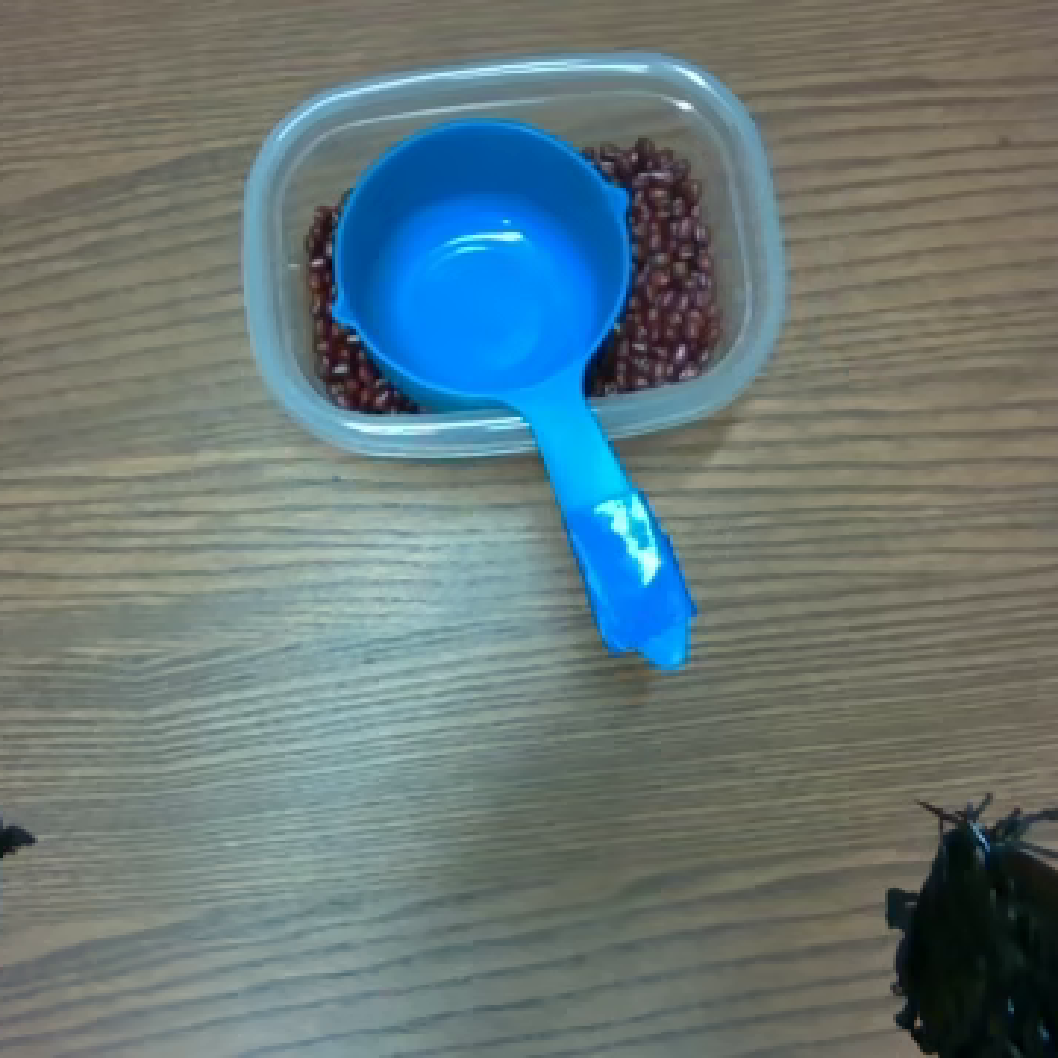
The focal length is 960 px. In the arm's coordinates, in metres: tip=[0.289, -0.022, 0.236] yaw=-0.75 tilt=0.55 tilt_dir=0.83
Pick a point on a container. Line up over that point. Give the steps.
Container: at (595, 98)
Going straight down, the gripper lands at: (472, 704)
Gap right in the picture ≈ 0.039 m
Gap up in the picture ≈ 0.192 m
Picture right, in the arm's axes = (cos(yaw), sin(yaw)) = (cos(-0.75), sin(-0.75)) = (0.732, -0.682)
Picture up, in the arm's axes = (-sin(yaw), cos(yaw)) = (0.682, 0.732)
Move = gap right · picture right + gap up · picture up = 0.039 · (0.732, -0.682) + 0.192 · (0.682, 0.732) = (0.159, 0.114) m
New position = tip + move = (0.289, -0.022) + (0.159, 0.114) = (0.448, 0.092) m
Length of the move = √(0.159² + 0.114²) = 0.196 m
Lined up before the move (within 0.02 m)? 0.196 ≥ 0.02, so no
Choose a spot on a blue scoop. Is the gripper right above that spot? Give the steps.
Blue scoop: at (483, 233)
Going straight down, the gripper lands at: (472, 704)
Gap right in the picture ≈ 0.004 m
Gap up in the picture ≈ 0.160 m
Picture right, in the arm's axes = (cos(yaw), sin(yaw)) = (cos(-0.75), sin(-0.75)) = (0.732, -0.682)
Picture up, in the arm's axes = (-sin(yaw), cos(yaw)) = (0.682, 0.732)
Move = gap right · picture right + gap up · picture up = 0.004 · (0.732, -0.682) + 0.160 · (0.682, 0.732) = (0.112, 0.114) m
New position = tip + move = (0.289, -0.022) + (0.112, 0.114) = (0.401, 0.092) m
Length of the move = √(0.112² + 0.114²) = 0.160 m
Lined up (within 0.02 m)? 0.160 ≥ 0.02, so no
